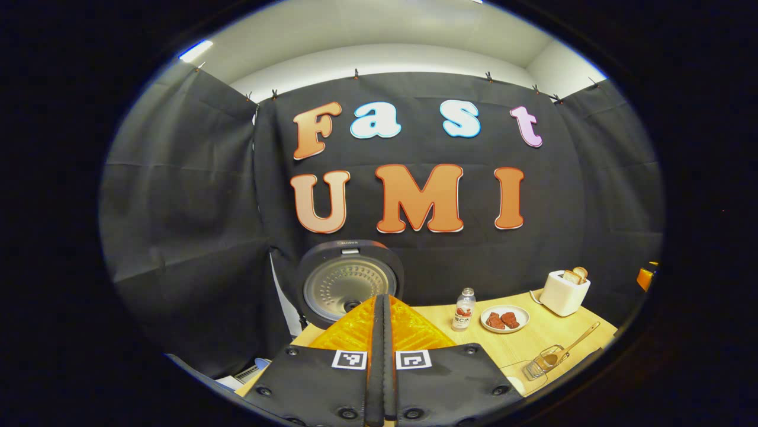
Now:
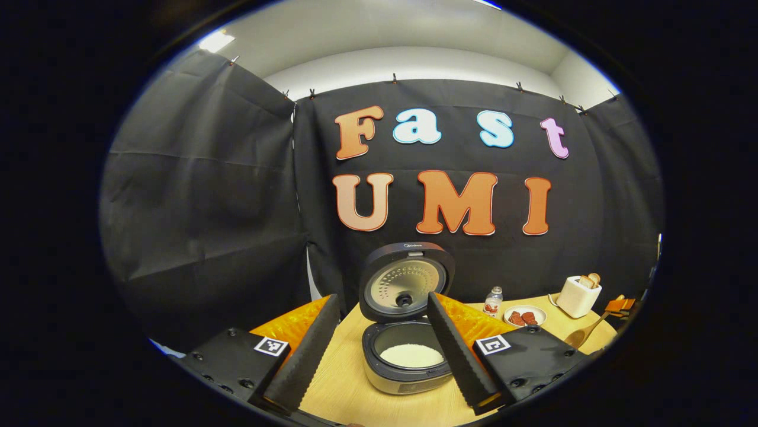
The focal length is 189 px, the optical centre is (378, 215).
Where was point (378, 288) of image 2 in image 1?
[319, 292]
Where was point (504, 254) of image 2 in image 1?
[476, 251]
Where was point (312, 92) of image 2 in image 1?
[275, 93]
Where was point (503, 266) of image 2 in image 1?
[475, 264]
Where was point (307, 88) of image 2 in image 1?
[270, 89]
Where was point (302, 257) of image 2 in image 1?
[266, 263]
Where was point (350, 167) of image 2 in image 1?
[309, 167]
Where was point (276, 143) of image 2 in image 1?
[235, 146]
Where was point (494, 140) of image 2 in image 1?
[459, 130]
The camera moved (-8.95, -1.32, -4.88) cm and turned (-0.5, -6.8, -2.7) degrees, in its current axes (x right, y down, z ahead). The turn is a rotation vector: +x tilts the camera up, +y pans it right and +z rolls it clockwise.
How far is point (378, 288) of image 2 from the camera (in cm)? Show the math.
Same point in image 1: (319, 292)
Lens distortion: too large to triangulate
Depth: about 41.3 cm
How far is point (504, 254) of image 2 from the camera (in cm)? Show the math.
Same point in image 1: (476, 251)
Lens distortion: too large to triangulate
Depth: about 73.7 cm
